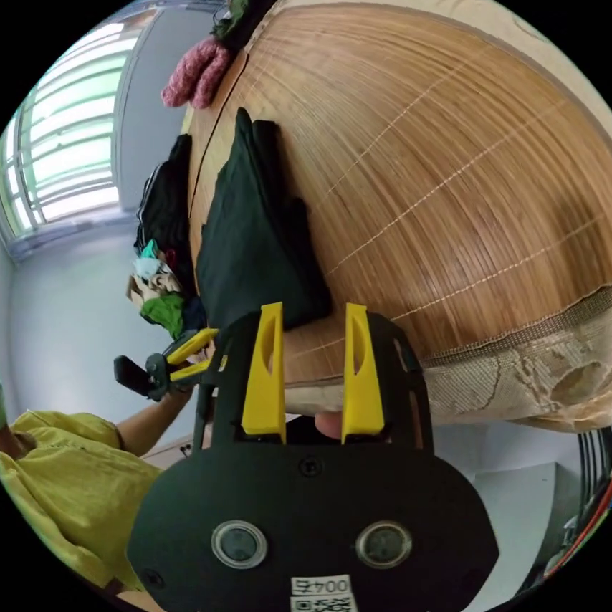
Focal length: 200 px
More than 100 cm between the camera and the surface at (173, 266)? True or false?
False.
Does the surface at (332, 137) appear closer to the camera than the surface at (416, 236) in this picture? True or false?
False.
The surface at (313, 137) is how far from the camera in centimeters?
17.3
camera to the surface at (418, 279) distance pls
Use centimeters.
12.6
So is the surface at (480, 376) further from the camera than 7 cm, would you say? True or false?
True.
